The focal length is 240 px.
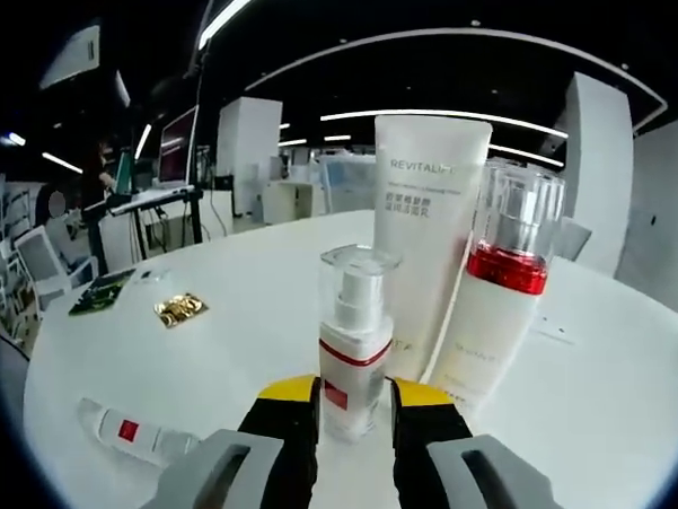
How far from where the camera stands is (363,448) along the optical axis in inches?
4.53

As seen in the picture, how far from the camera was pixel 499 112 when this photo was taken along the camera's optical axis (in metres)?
3.148

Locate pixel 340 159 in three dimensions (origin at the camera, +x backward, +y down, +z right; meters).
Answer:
(-1.047, -0.440, 0.001)

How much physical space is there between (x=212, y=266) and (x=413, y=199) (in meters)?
0.380

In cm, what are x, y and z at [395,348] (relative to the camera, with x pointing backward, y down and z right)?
(-12.7, 5.4, 3.2)

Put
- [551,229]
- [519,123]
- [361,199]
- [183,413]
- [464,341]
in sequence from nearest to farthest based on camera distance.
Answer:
[551,229] → [464,341] → [183,413] → [361,199] → [519,123]

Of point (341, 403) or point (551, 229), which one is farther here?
point (341, 403)

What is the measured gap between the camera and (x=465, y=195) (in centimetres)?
9.3

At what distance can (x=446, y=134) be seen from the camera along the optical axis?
0.304 ft

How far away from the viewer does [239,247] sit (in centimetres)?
48.5

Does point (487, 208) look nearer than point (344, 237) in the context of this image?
Yes

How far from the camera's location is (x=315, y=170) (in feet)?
10.067

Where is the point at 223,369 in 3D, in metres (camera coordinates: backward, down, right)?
(-0.173, 0.098, -0.102)

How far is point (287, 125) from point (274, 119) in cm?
91.5

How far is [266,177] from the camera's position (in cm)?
379.2

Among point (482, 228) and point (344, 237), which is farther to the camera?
point (344, 237)

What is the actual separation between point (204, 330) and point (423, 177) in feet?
0.816

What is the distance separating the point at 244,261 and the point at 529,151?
20.147ft

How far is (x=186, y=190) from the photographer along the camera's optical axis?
0.555 meters

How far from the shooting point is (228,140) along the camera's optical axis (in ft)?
12.908

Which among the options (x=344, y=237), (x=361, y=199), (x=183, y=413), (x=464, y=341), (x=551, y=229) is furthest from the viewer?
(x=361, y=199)

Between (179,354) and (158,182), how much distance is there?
0.816 m

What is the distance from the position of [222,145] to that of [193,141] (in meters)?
4.479
